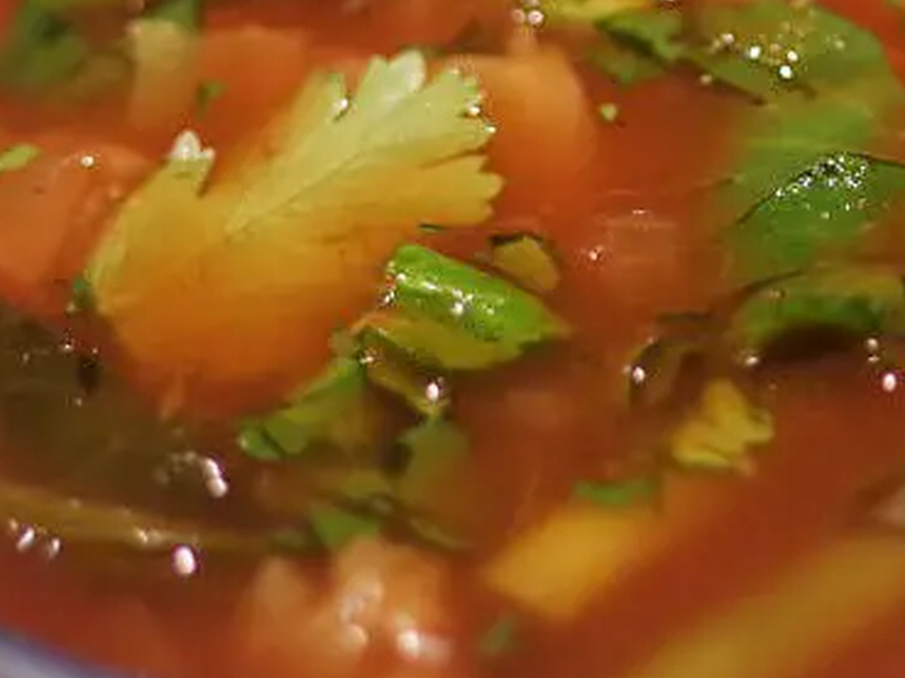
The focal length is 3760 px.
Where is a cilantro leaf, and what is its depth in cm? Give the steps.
Location: (287, 223)
Endpoints: (121, 336), (478, 96)
Apparent size = √((478 - 121)² + (336 - 96)²) = 430 px
Real size ≈ 2.8 cm
Distance from the camera = focal length · real size / apparent size = 3760 · 2.8 / 430 = 24.5 cm
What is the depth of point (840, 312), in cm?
24.1
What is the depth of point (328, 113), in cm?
25.3
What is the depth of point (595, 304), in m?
0.247
